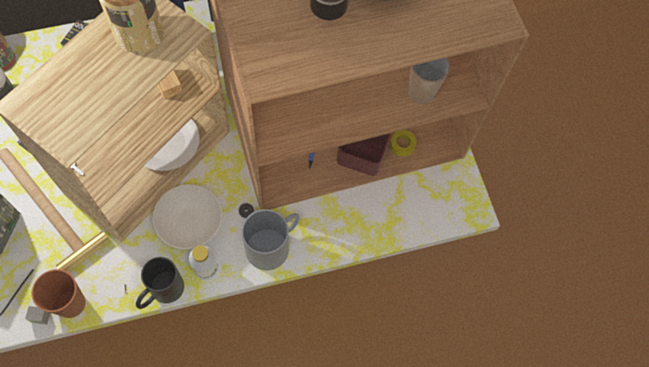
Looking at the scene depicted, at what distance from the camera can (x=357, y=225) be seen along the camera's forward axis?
1469 mm

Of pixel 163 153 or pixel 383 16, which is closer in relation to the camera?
pixel 383 16

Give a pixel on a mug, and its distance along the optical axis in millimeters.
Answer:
(267, 238), 1446 millimeters

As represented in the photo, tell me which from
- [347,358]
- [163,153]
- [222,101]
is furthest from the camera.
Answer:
[347,358]

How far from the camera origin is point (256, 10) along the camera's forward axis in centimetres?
111.3

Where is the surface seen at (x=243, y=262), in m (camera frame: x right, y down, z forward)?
(-0.164, 0.161, 1.428)

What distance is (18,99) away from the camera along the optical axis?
1.133 m

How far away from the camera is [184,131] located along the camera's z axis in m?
1.524

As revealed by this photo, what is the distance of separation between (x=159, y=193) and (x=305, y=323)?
92.9 cm

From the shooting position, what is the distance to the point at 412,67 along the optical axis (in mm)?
1238

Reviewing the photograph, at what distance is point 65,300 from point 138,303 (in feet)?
0.571

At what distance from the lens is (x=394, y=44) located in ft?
3.603

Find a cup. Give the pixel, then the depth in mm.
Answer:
[428, 72], 1306 mm

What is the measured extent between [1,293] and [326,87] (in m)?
0.753

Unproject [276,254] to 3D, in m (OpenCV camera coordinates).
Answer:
(-0.091, 0.135, 1.341)

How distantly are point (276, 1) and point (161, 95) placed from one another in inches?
13.93

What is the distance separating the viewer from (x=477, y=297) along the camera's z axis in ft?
7.555

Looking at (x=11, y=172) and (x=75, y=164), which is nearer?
(x=75, y=164)

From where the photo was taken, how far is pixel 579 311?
2.298 m
